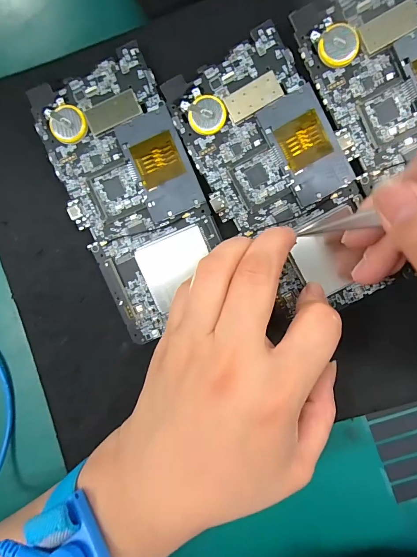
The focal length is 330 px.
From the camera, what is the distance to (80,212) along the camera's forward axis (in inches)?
7.49

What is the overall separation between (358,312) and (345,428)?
70 millimetres

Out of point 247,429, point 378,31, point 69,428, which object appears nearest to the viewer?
point 247,429

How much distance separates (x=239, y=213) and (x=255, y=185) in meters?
0.018

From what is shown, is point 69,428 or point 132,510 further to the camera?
point 69,428

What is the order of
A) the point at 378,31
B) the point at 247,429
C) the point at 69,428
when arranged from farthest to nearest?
1. the point at 69,428
2. the point at 378,31
3. the point at 247,429

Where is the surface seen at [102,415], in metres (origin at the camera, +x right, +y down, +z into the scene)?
(-0.066, 0.086, 0.206)

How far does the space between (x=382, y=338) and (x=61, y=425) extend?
7.91 inches

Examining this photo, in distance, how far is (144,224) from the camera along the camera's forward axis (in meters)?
0.191

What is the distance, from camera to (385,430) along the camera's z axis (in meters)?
0.197

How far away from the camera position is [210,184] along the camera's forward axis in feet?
0.609

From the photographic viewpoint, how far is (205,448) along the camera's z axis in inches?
5.30

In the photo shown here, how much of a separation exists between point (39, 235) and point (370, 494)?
0.250 m

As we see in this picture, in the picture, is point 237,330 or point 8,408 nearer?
point 237,330

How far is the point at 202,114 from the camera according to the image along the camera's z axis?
178 mm

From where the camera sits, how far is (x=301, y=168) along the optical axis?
0.178 metres

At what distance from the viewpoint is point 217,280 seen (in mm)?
148

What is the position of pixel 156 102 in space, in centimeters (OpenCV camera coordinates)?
(-2.9, -9.8, 18.3)

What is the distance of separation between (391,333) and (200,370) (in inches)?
4.66

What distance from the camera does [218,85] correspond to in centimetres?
17.9

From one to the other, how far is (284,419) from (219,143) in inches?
5.63

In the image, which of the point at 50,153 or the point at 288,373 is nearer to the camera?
the point at 288,373

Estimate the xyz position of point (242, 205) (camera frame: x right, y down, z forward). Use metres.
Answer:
(0.019, -0.042, 0.186)
